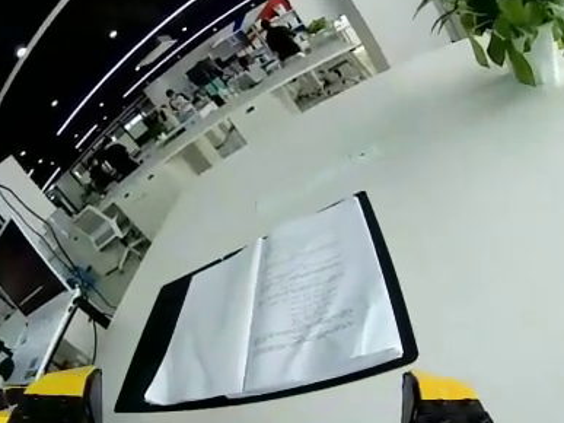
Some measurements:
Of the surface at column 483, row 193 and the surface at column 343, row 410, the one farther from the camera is the surface at column 483, row 193.
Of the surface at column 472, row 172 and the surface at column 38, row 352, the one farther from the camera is the surface at column 38, row 352.
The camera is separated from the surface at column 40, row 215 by 138 inches.
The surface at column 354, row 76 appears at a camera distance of 163 inches.
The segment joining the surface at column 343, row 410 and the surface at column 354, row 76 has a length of 180 inches.
